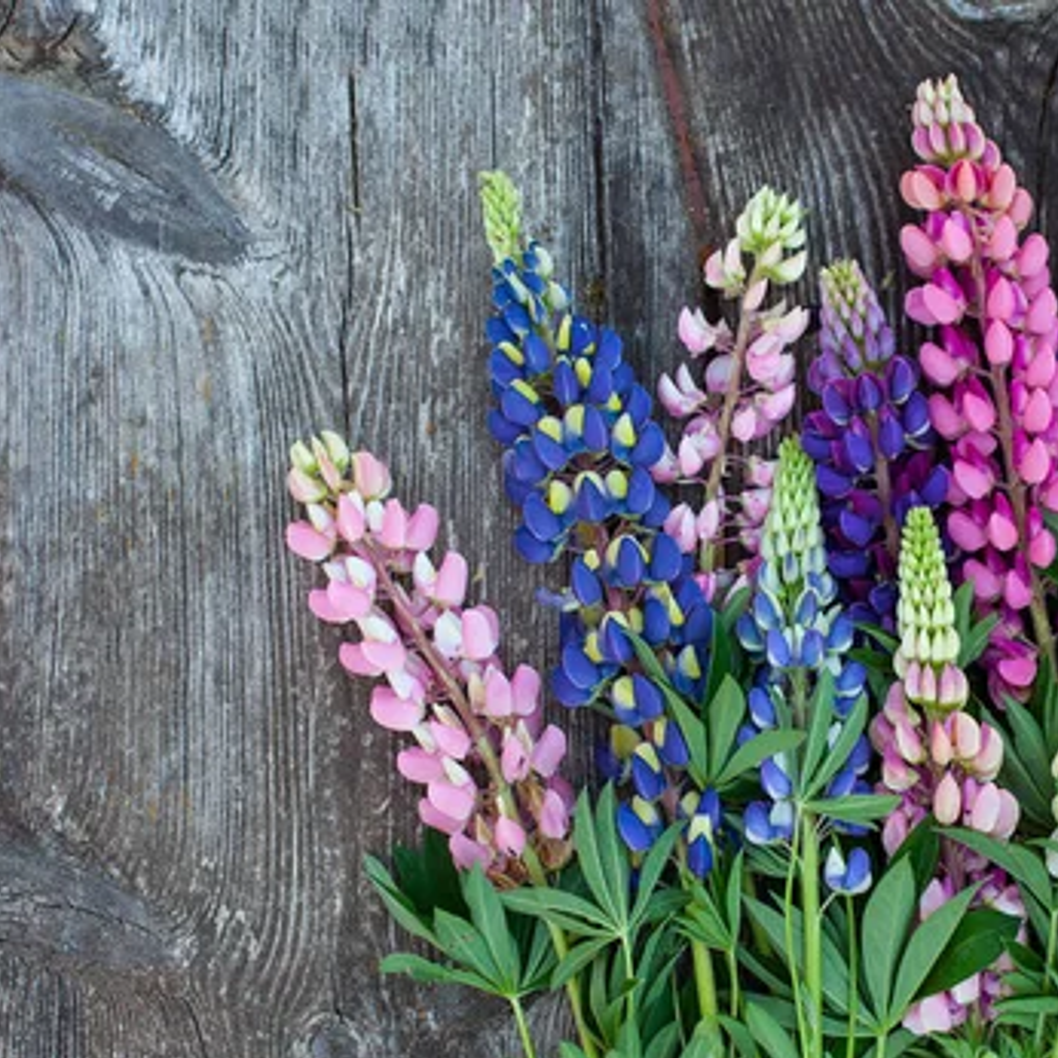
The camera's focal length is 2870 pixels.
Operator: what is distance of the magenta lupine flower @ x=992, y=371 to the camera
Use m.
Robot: 0.935m
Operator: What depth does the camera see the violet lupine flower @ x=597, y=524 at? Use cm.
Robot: 92.9cm
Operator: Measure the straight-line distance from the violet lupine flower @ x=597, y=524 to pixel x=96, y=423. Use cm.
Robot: 20.4cm
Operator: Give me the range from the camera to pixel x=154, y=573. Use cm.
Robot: 101.9cm
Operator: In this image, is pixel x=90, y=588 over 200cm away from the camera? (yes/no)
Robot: no
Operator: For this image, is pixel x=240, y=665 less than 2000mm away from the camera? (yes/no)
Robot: yes
